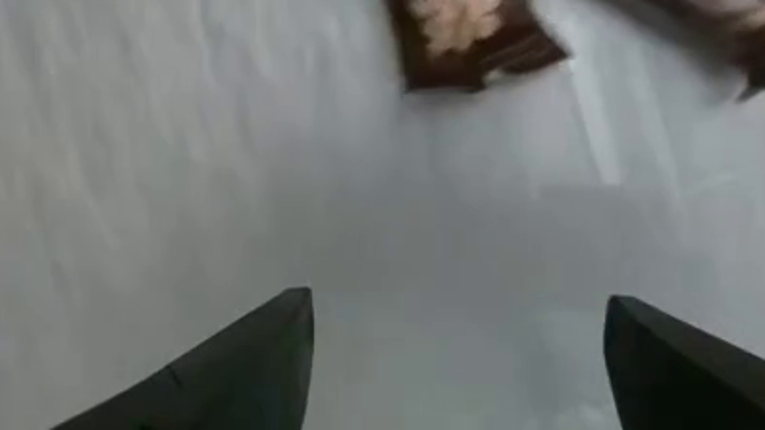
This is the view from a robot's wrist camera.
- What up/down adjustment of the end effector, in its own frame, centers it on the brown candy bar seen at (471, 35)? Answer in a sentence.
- The up/down move of the end effector in its own frame that lines it up with the brown candy bar seen at (471, 35) is 42 millimeters up.
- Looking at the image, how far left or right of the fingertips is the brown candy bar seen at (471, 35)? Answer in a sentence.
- Measured sideways from the fingers, the position of the brown candy bar seen at (471, 35) is 4 millimeters to the right.
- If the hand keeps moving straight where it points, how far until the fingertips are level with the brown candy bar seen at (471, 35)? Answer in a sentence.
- Along the tool axis, the brown candy bar seen at (471, 35) sits beyond the tool tip by 53 millimeters.
